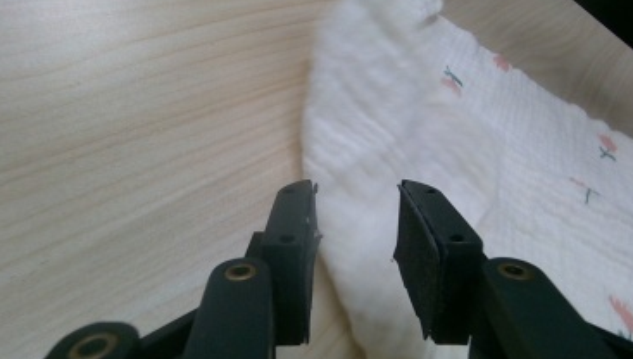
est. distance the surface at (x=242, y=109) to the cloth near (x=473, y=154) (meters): 0.127
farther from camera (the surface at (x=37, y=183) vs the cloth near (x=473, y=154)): cloth near (x=473, y=154)
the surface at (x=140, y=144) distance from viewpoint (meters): 0.141
